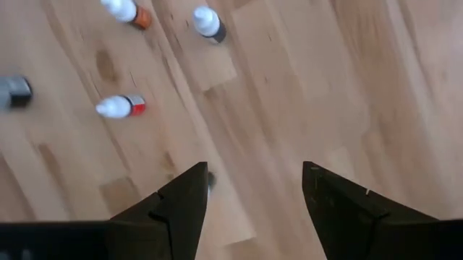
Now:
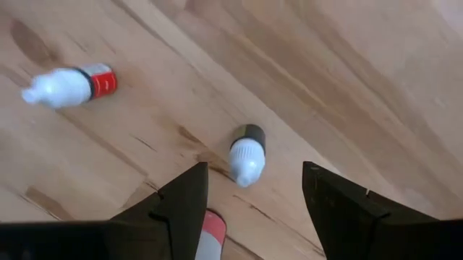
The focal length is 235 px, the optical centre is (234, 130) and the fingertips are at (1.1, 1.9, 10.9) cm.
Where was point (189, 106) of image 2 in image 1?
[179, 144]
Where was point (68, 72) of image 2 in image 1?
[120, 98]
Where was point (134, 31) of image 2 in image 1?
[169, 89]
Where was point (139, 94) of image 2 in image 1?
[153, 123]
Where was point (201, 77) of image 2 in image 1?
[195, 132]
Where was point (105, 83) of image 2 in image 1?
[137, 109]
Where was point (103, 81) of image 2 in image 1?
[137, 108]
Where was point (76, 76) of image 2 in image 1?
[124, 101]
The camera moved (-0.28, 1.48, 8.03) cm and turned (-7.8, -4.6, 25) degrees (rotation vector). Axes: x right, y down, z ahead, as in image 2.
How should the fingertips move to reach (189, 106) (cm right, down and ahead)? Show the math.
Same point in image 1: (179, 144)
Lens distortion: small
Corrected for the turn = (179, 144) rotated by (7.8, 4.6, -25) degrees = (202, 131)
Shift in y = 131 - 106 = 25 px
Pixels from centre = 131 - 130 = 1 px
Depth = (focal length * move down - pixels from centre * move ahead) / shift = (235 * 1.48 - 1 * 8.03) / 25 = (347.8 - 8.03) / 25 = 339.77 / 25 = 13.6 cm
Right of the camera = (x - centre x) * depth / focal length = (189 - 234) * 13.6 / 235 = -2.6 cm
Down from the camera = (y - centre y) * depth / focal length = (106 - 130) * 13.6 / 235 = -1.4 cm
From the fingertips = (right, down, depth) - fingertips = (-2.6, -1.4, 13.6) - (1.1, 1.9, 10.9) = (-3.7, -3.3, 2.7) cm
Would the fingertips close on that exact spot? no
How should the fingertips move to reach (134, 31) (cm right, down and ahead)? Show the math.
Same point in image 1: (169, 89)
Lens distortion: small
Corrected for the turn = (169, 89) rotated by (7.8, 4.6, -25) degrees = (169, 85)
Shift in y = 85 - 31 = 54 px
Pixels from centre = 85 - 130 = -45 px
Depth = (focal length * move down - pixels from centre * move ahead) / shift = (235 * 1.48 - (-45) * 8.03) / 54 = (347.8 - (-361.35)) / 54 = 709.15 / 54 = 13.1 cm
Right of the camera = (x - centre x) * depth / focal length = (134 - 234) * 13.1 / 235 = -5.6 cm
Down from the camera = (y - centre y) * depth / focal length = (31 - 130) * 13.1 / 235 = -5.5 cm
From the fingertips = (right, down, depth) - fingertips = (-5.6, -5.5, 13.1) - (1.1, 1.9, 10.9) = (-6.7, -7.4, 2.2) cm
Would the fingertips close on that exact spot? no
